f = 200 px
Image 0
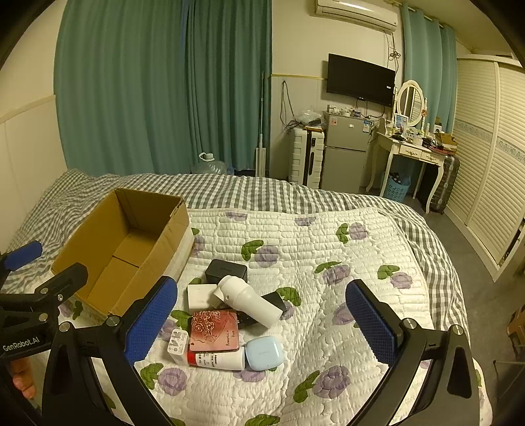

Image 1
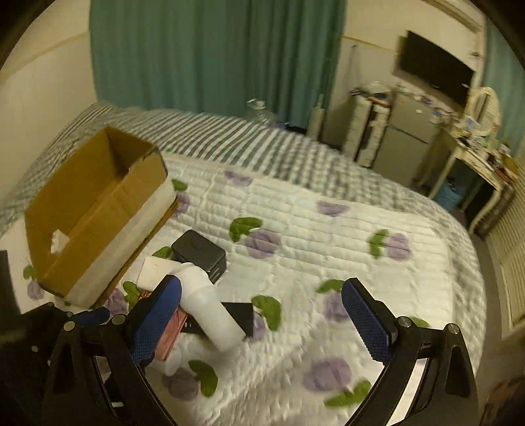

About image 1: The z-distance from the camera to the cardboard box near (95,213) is 5.9 in.
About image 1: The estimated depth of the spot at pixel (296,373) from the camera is 6.1 in.
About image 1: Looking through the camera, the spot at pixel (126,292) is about 8.3 in away.
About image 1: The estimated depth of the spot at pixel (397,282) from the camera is 8.0 in.
